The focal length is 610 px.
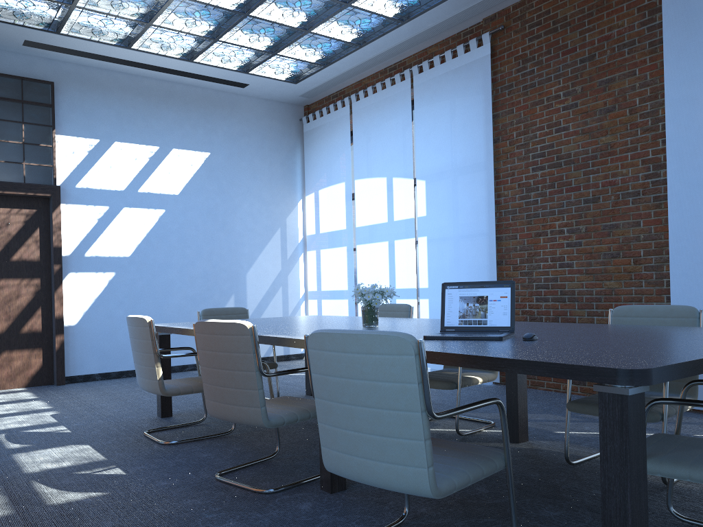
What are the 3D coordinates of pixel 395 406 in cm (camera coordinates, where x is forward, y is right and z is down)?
(204, 15, 40)

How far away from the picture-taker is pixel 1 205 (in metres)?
7.18

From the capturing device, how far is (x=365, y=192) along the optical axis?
829 cm

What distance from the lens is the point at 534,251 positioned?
244 inches

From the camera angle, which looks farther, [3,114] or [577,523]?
[3,114]

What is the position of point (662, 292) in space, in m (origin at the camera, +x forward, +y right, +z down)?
(5.16, 2.63, 0.04)

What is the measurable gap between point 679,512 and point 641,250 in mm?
3020

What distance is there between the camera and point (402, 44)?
7.30 metres

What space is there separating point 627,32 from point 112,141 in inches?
240

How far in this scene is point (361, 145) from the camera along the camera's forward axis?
834 cm

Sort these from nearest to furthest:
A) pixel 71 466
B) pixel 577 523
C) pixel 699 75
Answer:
pixel 577 523
pixel 71 466
pixel 699 75

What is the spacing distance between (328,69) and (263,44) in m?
1.12

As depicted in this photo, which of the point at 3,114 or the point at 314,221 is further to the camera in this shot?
the point at 314,221

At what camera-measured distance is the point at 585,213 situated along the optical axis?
5.71 m

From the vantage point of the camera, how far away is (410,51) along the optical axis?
7520 millimetres

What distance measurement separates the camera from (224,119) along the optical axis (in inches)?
348

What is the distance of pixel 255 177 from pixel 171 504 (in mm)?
6652

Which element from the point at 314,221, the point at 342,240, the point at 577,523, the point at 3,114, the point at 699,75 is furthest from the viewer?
the point at 314,221

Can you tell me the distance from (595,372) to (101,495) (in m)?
2.65

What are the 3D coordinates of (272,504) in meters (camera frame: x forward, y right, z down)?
(3.05, -0.40, 1.09)

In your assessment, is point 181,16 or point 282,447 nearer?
point 282,447

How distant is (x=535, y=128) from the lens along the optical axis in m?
6.15

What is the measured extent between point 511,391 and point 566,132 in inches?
117
